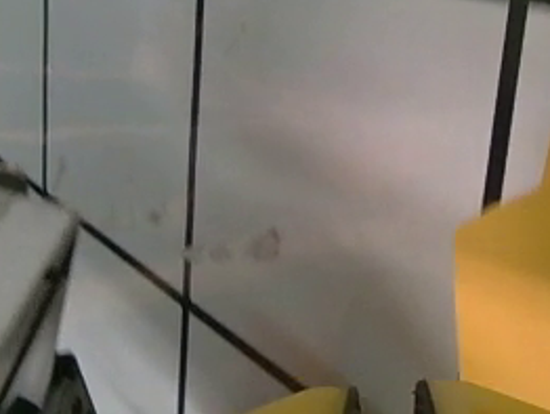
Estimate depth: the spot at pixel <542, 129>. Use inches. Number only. 5.3
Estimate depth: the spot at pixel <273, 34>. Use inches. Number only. 7.4
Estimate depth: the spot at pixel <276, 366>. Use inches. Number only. 8.3
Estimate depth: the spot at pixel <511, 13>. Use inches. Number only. 5.3
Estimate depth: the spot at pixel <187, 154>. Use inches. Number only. 9.0
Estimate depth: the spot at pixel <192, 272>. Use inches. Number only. 9.3
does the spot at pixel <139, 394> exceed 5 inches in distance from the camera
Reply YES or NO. YES
